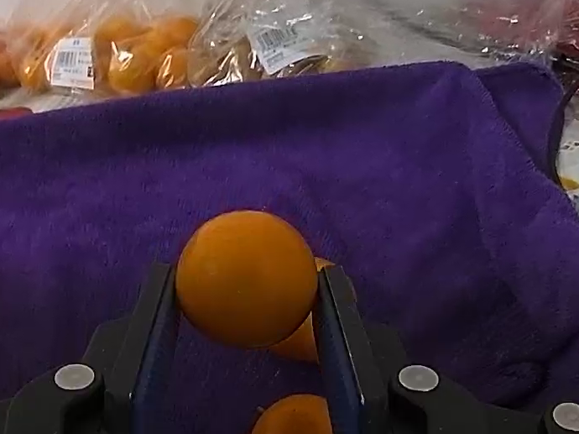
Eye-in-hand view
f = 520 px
Measured from the camera, the purple towel-lined tray at (406, 173) is 22.7 centimetres away.
Edge to edge, the large orange at (247, 268) spans 3.0 centimetres.
The purple towel-lined tray at (406, 173) lies at a distance from the large orange at (247, 268) of about 14.6 centimetres.
